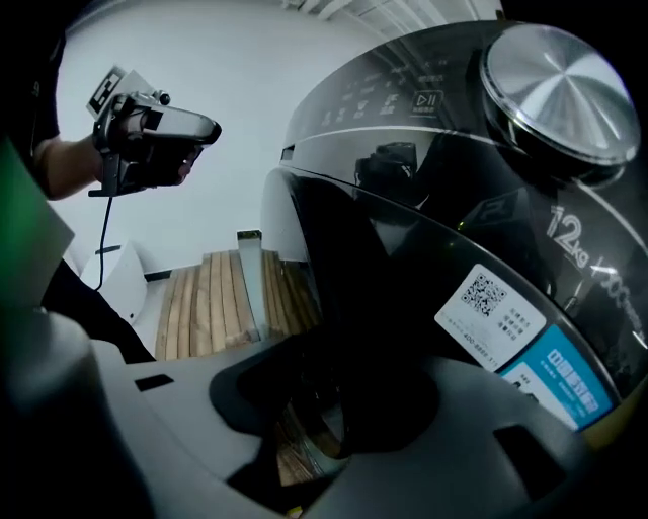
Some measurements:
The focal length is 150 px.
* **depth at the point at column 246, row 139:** 37 inches.
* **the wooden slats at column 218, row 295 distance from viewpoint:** 35 inches.
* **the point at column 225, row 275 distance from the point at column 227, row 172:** 32 inches.
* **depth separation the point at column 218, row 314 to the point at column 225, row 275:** 11 inches.
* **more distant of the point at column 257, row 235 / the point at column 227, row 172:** The point at column 257, row 235.
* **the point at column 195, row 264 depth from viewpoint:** 48 inches.
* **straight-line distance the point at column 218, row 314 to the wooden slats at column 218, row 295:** 6 inches.
